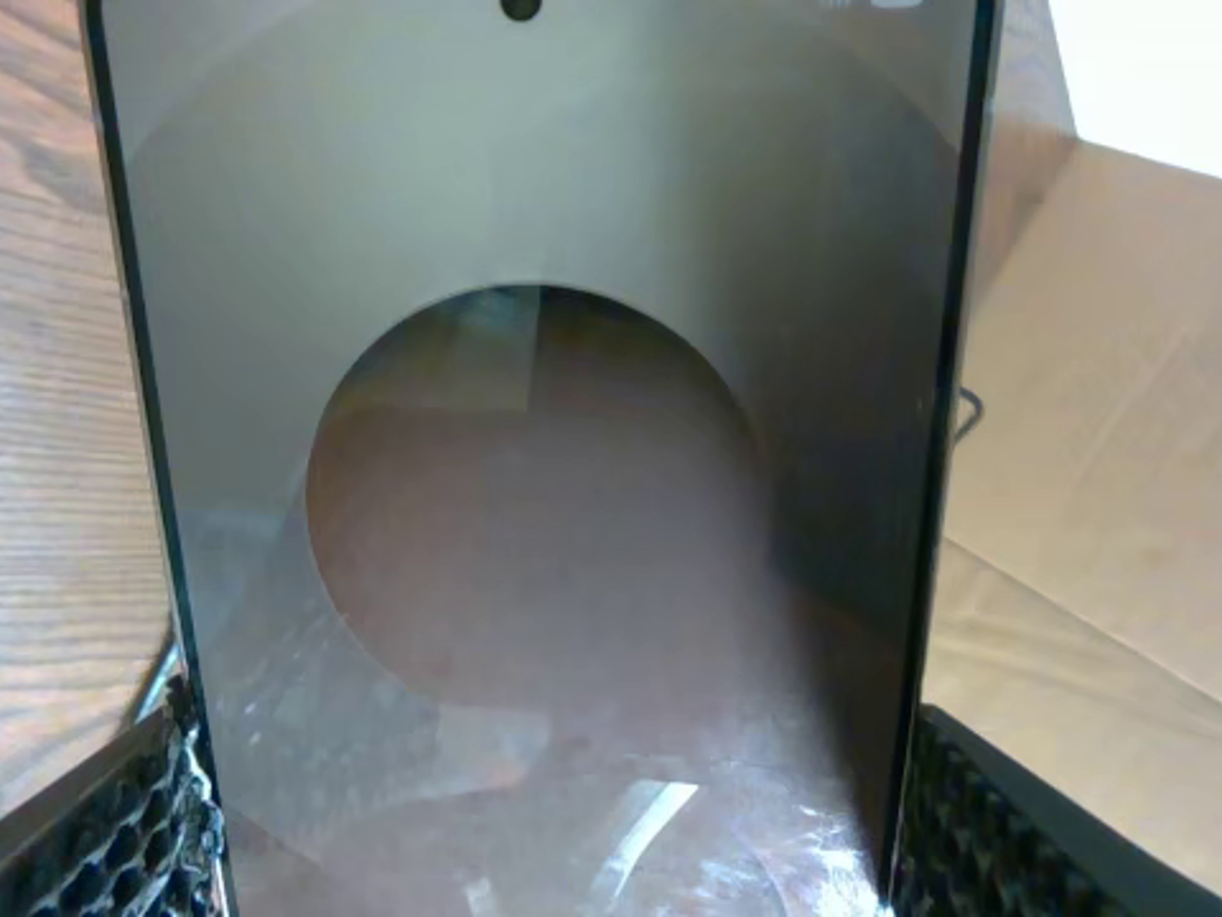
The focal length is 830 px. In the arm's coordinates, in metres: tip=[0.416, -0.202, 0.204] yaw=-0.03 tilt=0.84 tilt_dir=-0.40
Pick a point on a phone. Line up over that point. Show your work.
Phone: pixel (546, 510)
Going straight down, the gripper lands at: (565, 752)
Offset right in the picture ~ 0.007 m (measured parallel to the ground, though from here the point appears left of the landing spot)
Offset up in the picture ~ 0.027 m
Picture right, in the arm's axes = (cos(yaw), sin(yaw)) = (cos(-0.03), sin(-0.03)) = (1.000, -0.030)
Picture up, in the arm's axes = (-sin(yaw), cos(yaw)) = (0.030, 1.000)
Move = offset right * picture right + offset up * picture up = 0.007 * (1.000, -0.030) + 0.027 * (0.030, 1.000) = (0.008, 0.027) m
New position = tip + move = (0.416, -0.202) + (0.008, 0.027) = (0.424, -0.175) m
Distance to move = sqrt(0.008**2 + 0.027**2) = 0.028 m
Lined up already (within 0.02 m)? 0.028 >= 0.02, so no
